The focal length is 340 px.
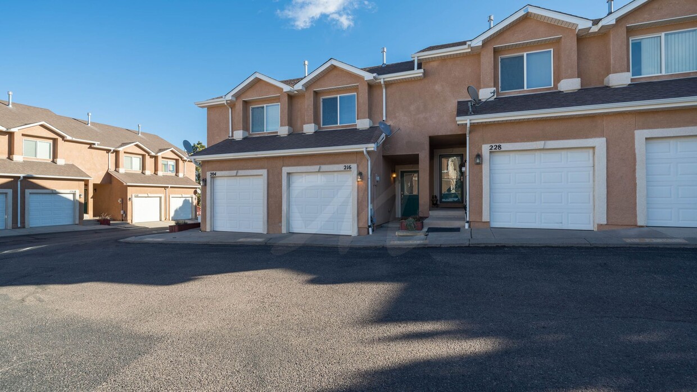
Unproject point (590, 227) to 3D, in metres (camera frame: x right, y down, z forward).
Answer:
(7.28, 0.94, 10.37)

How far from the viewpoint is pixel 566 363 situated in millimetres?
3207

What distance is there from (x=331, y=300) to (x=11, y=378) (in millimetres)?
3586

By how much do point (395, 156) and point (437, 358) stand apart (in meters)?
11.9

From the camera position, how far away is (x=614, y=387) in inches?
111

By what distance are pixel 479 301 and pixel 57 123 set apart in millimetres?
30811

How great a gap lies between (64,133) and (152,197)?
24.3 feet

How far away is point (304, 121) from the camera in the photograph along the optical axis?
617 inches

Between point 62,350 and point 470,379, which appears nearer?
point 470,379

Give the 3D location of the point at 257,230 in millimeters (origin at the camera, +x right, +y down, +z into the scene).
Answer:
(-3747, 1427, 14234)

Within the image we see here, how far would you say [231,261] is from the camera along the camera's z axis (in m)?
8.70

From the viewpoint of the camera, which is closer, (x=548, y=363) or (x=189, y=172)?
(x=548, y=363)

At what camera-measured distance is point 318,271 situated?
726 centimetres

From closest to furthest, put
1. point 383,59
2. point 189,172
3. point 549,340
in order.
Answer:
point 549,340 → point 383,59 → point 189,172

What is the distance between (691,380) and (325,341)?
327 cm

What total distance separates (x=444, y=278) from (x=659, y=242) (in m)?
5.95

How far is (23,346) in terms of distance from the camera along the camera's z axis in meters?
3.95

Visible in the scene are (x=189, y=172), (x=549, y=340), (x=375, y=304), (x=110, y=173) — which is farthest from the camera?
(x=189, y=172)

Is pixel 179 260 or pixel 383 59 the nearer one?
pixel 179 260

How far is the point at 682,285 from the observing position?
5301 mm

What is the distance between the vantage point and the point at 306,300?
5.36 metres

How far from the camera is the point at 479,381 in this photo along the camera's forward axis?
296 centimetres

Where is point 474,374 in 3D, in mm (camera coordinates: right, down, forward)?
(1121, 1590, 3062)
